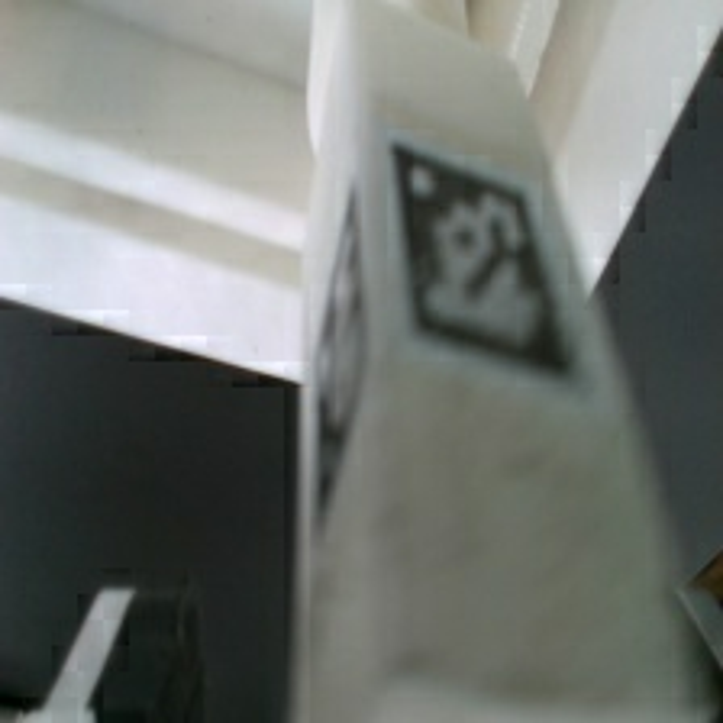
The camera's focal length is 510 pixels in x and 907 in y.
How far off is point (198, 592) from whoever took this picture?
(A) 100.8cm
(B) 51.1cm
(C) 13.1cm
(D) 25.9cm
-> (D) 25.9cm
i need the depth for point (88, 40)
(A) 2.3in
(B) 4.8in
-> (B) 4.8in
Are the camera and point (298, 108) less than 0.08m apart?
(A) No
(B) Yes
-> (A) No
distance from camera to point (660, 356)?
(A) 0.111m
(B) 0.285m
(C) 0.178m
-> (C) 0.178m
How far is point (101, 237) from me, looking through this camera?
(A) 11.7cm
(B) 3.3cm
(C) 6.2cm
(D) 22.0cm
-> (A) 11.7cm
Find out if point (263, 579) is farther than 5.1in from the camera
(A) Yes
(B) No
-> (A) Yes
